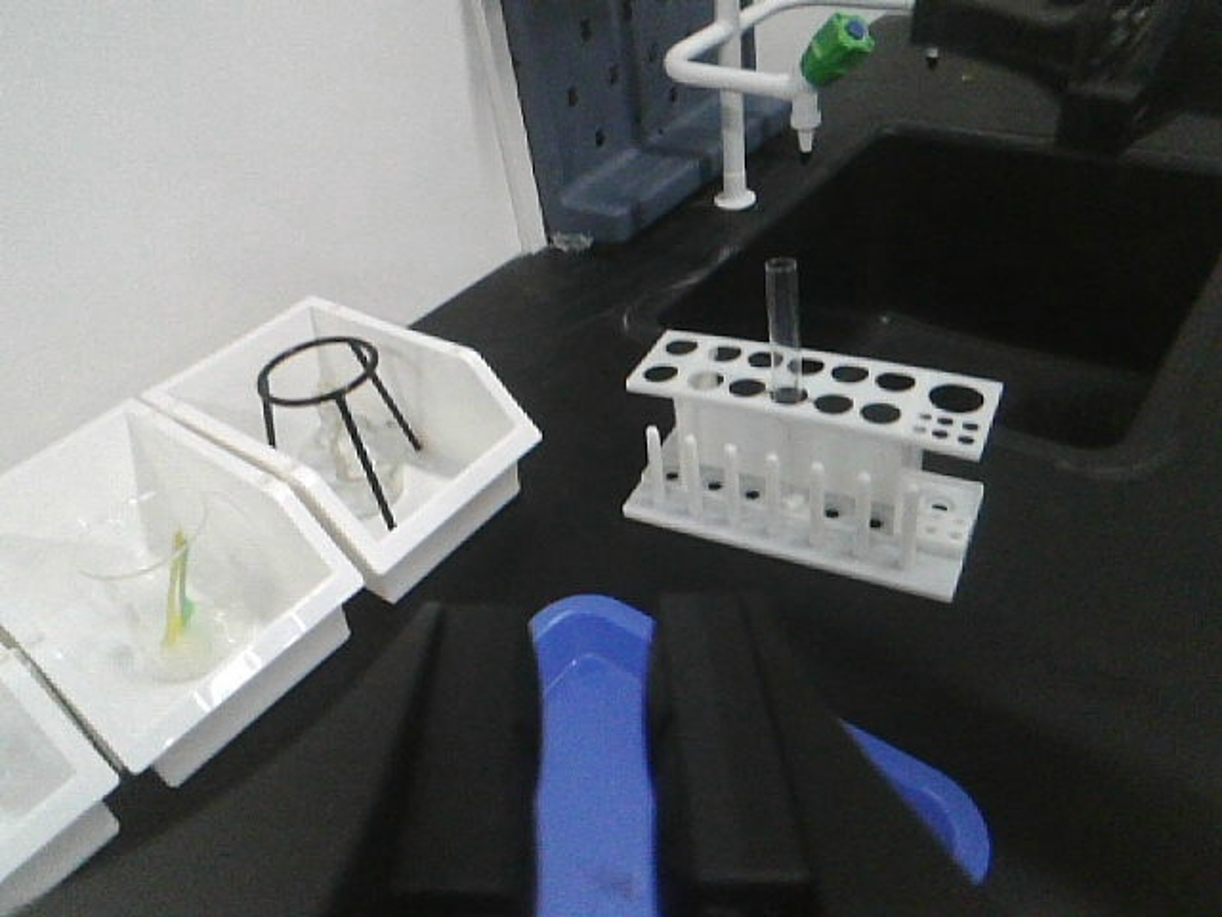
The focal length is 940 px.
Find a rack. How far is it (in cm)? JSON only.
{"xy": [814, 453], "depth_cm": 59.2}
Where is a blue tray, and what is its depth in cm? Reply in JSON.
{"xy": [592, 744], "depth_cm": 52.5}
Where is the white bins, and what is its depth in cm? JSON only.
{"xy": [287, 516], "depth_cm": 55.9}
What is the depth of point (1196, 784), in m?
0.47
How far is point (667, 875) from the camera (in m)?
0.09
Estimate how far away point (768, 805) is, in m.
0.08
